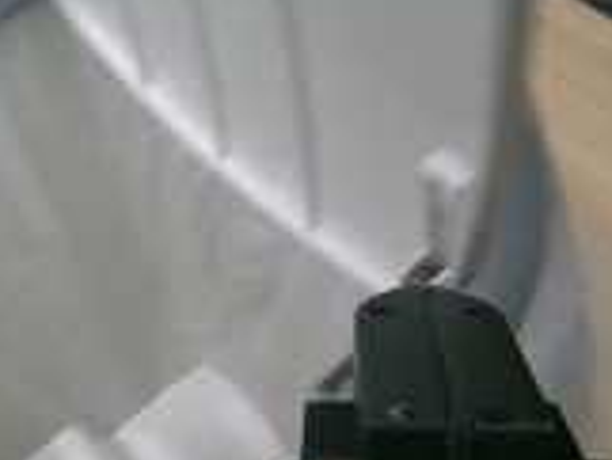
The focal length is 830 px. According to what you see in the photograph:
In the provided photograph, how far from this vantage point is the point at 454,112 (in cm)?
11.2

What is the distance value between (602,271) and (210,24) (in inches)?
11.45

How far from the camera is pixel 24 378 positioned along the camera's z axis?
0.855 feet

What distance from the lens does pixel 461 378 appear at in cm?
8.5

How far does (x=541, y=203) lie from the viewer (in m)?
0.15

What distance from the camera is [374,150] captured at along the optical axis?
0.14 meters

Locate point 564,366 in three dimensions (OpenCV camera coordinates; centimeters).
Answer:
(4.5, 2.4, 14.0)

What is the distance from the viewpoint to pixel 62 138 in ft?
0.79

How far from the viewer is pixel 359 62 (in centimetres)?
12.6

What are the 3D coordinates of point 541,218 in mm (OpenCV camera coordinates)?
(42, -2, 147)

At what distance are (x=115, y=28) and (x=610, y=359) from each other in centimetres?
27.2

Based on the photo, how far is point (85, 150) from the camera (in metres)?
0.24

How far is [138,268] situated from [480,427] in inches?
7.84

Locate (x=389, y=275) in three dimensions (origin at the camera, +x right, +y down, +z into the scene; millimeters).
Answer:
(17, 9, 164)

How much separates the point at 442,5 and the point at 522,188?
0.185ft

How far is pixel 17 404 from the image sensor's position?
0.861ft
